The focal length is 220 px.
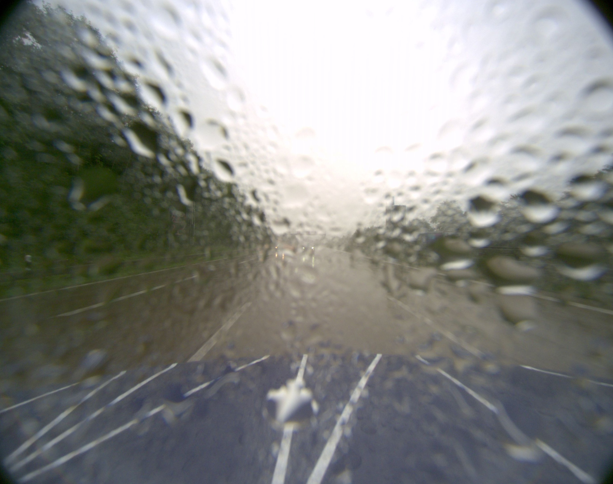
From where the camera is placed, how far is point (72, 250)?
14.3m

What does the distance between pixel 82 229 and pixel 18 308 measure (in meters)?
10.9

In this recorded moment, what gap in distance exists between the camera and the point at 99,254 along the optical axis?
15515 millimetres

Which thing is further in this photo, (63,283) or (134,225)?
(134,225)

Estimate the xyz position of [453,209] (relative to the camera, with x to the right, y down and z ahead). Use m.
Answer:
(34.24, -7.61, 51.19)

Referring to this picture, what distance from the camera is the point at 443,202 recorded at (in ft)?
175

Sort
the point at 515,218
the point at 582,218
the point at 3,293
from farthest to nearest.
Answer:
1. the point at 515,218
2. the point at 582,218
3. the point at 3,293

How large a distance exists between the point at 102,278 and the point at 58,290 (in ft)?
7.81

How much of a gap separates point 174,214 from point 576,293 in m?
26.4

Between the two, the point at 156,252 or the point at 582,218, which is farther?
the point at 582,218

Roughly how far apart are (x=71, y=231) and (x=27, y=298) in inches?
336

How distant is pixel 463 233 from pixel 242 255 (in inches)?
1232

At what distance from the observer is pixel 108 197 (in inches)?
799

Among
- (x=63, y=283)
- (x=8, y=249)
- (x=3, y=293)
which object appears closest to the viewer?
(x=3, y=293)

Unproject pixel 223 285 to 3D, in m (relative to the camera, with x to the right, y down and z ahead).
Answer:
(-3.51, 1.82, 9.14)

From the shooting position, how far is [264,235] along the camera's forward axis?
71.9 meters

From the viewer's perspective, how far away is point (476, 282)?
28.8 ft

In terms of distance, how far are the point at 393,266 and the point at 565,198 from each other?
2797 cm

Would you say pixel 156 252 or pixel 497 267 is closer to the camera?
pixel 497 267

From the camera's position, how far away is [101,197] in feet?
66.5

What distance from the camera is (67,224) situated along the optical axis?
1355 centimetres

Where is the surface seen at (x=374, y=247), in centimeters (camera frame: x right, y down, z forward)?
(758, 59, 2442)

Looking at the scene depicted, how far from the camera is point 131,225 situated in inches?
769
